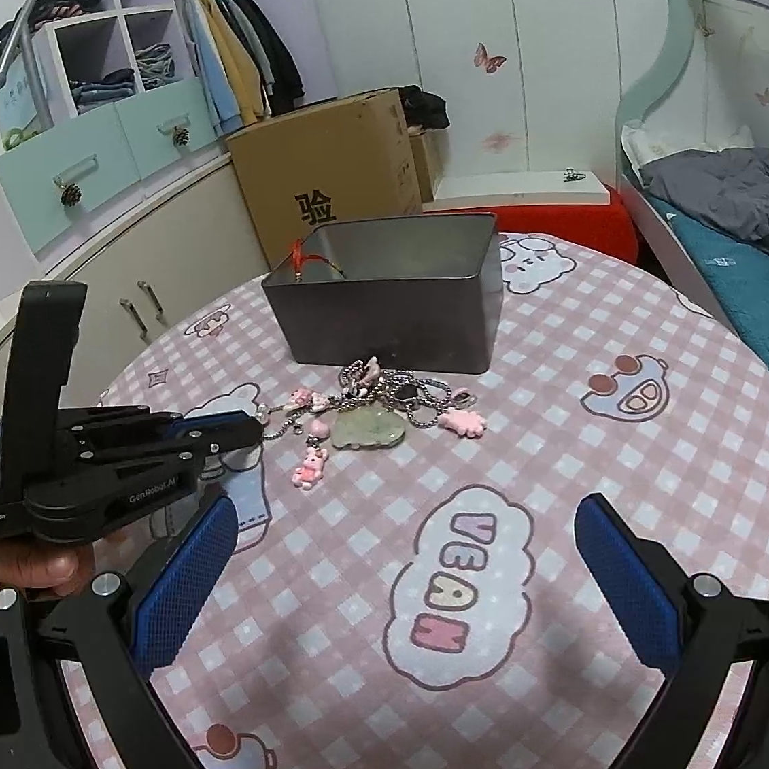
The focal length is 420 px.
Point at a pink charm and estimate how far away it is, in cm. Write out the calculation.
Location: (464, 423)
Opposite edges: (437, 420), (486, 426)
Size in pixels = √((486 - 437)² + (426 - 420)²) = 49 px
Physical size ≈ 2.7 cm
Distance = focal length × physical size / size in pixels = 420 × 2.7 / 49 = 23.1 cm
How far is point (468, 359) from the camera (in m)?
0.25
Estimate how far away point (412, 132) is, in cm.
121.4
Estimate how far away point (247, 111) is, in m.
1.06
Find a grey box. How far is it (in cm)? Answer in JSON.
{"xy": [418, 300], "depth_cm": 23.2}
